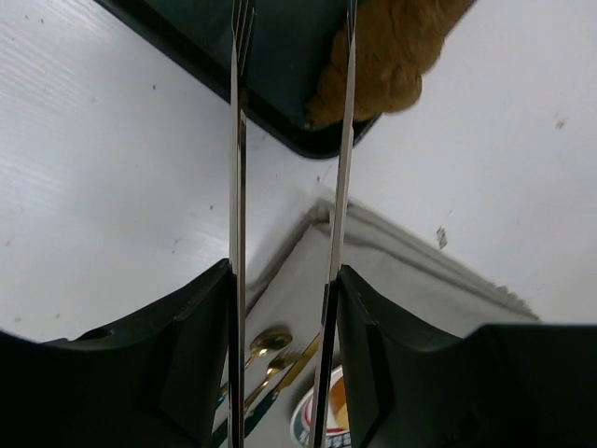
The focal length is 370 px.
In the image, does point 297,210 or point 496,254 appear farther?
point 496,254

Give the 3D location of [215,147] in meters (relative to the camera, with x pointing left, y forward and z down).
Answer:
(0.059, 0.262, -0.057)

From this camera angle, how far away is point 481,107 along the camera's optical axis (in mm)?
329

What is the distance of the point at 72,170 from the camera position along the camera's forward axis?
23.5 cm

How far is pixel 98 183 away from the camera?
0.803ft

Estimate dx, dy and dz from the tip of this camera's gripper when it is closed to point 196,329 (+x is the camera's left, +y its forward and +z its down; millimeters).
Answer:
(20, -55, 10)

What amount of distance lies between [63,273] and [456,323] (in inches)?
17.95

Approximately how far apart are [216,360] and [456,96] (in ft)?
0.979

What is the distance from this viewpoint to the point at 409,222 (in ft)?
1.220

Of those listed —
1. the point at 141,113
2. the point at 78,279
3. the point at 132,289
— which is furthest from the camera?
the point at 132,289

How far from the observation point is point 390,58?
210 millimetres

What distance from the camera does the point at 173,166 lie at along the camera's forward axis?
25.8 centimetres

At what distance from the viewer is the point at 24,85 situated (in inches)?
8.04

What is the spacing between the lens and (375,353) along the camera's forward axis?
2.80 inches

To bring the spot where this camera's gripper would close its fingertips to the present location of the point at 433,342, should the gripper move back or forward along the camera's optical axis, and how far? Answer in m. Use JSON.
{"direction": "back", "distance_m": 0.081}

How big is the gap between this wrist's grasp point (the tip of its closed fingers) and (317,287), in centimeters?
21.3

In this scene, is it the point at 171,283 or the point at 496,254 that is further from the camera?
the point at 496,254

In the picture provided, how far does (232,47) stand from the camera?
0.227m

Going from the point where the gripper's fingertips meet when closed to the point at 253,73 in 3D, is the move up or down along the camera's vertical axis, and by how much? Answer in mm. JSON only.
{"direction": "up", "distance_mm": 120}

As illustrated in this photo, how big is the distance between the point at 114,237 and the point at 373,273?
0.799 ft

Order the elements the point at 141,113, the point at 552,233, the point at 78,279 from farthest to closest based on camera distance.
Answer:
the point at 552,233
the point at 78,279
the point at 141,113

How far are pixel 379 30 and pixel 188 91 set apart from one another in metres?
0.124

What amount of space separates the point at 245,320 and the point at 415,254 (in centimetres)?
18.9

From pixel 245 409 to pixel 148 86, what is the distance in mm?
355

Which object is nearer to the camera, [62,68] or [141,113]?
[62,68]

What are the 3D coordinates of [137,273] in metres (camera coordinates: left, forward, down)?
(0.128, 0.290, 0.037)

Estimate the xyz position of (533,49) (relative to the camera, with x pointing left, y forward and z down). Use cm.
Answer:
(-20.5, 31.7, -15.6)
